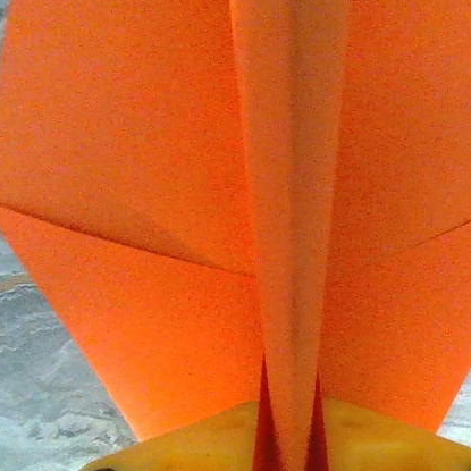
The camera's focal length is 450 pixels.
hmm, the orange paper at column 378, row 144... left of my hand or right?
Right, I think.
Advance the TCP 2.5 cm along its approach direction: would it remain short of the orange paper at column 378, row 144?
no
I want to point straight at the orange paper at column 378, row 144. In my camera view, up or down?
Go up to aim at the orange paper at column 378, row 144.
